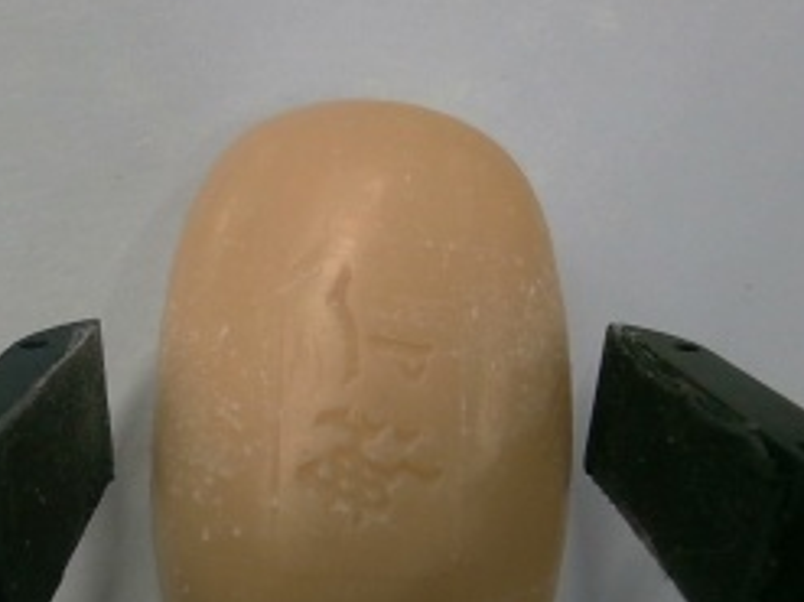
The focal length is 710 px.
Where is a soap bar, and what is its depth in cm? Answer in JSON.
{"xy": [362, 424], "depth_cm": 8.8}
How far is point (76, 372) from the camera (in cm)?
8.9
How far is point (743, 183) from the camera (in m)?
0.123
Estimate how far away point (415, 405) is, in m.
0.088
